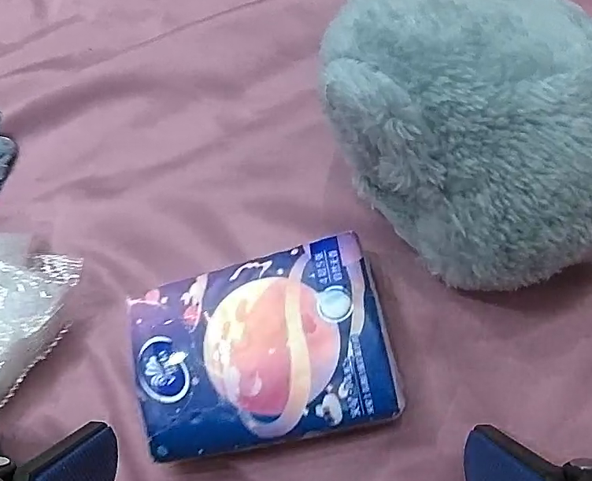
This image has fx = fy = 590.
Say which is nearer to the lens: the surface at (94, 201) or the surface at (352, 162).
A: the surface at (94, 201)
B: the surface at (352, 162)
B
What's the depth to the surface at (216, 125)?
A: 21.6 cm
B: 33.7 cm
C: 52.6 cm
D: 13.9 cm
A
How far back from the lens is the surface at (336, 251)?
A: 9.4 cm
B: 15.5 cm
B
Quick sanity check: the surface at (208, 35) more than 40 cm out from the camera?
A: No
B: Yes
A
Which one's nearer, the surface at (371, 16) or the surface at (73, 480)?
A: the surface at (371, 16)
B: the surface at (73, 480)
B
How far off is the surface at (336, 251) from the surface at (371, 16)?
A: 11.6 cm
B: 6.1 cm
B
